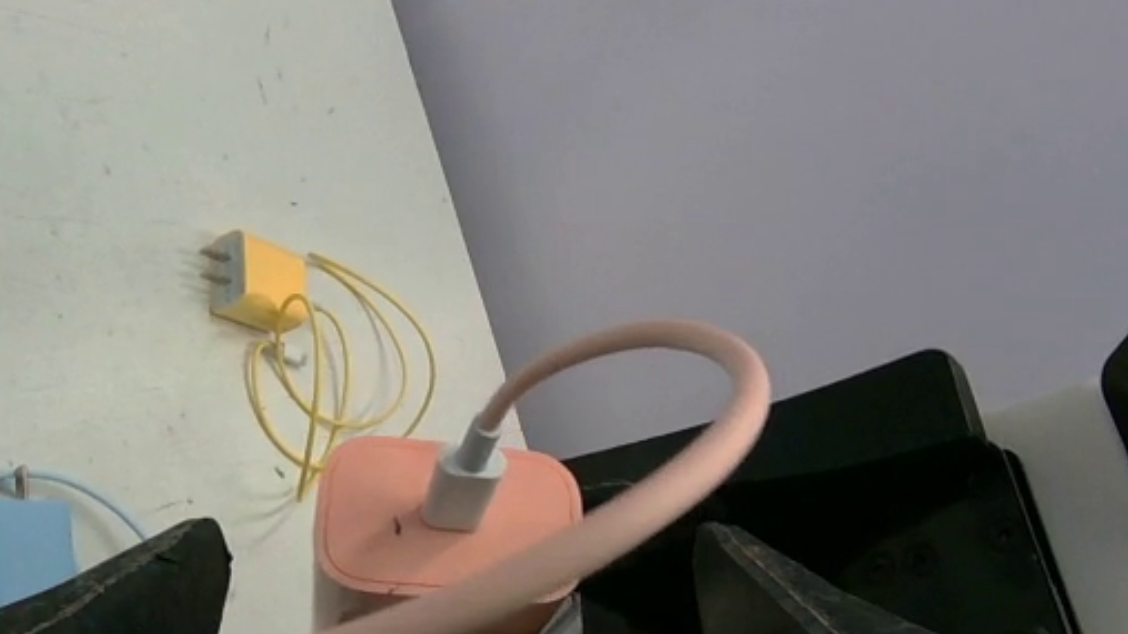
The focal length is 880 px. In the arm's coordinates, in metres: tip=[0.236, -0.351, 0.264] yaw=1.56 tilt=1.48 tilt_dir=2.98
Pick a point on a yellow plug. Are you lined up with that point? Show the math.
Yellow plug: at (256, 276)
Going straight down, the gripper lands at: (457, 542)
Offset right in the image ~ 0.115 m (measured parallel to the ground, though from here the point appears left of the landing spot)
Offset up in the image ~ 0.227 m
Image right, in the arm's axes = (cos(yaw), sin(yaw)) = (cos(1.56), sin(1.56)) = (0.011, 1.000)
Image up, in the arm's axes = (-sin(yaw), cos(yaw)) = (-1.000, 0.011)
Move = offset right * image right + offset up * image up = 0.115 * (0.011, 1.000) + 0.227 * (-1.000, 0.011) = (-0.226, 0.117) m
Goal = tip + move = (0.236, -0.351) + (-0.226, 0.117) = (0.010, -0.234) m
Length of the move = sqrt((-0.226)**2 + 0.117**2) = 0.254 m
Lined up (within 0.02 m)? 0.254 >= 0.02, so no
